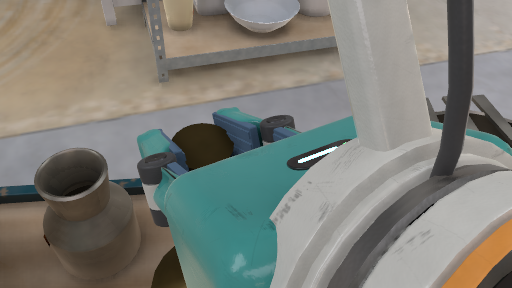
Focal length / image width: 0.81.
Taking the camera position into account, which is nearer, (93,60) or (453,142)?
(453,142)

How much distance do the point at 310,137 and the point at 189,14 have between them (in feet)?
5.237

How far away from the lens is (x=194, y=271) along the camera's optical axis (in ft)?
0.281

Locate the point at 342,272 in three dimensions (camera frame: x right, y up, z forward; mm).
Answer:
(13, -19, 60)

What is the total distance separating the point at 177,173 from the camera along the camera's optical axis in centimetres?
14.2

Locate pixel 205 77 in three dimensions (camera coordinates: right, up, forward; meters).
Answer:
(-0.195, 0.257, 1.606)

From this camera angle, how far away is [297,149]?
102mm

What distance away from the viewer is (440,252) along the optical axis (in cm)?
5.1

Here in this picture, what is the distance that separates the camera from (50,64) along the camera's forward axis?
5.287 ft

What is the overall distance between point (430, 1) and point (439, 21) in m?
0.199

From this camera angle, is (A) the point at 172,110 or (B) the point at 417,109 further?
(A) the point at 172,110

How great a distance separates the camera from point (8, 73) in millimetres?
1560

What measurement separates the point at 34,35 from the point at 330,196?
6.481 ft

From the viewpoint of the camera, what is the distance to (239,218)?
0.247ft

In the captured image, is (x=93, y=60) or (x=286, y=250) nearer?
(x=286, y=250)

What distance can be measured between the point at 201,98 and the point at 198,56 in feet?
0.526

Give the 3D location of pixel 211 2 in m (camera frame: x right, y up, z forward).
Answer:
(-0.180, 0.573, 1.684)

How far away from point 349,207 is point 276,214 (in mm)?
14

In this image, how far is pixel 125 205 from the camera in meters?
0.328

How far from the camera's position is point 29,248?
0.360 meters

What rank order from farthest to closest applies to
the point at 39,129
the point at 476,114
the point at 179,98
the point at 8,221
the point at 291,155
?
the point at 179,98
the point at 39,129
the point at 8,221
the point at 476,114
the point at 291,155

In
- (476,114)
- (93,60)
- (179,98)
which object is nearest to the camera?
(476,114)

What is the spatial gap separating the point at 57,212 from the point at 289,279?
0.902 ft
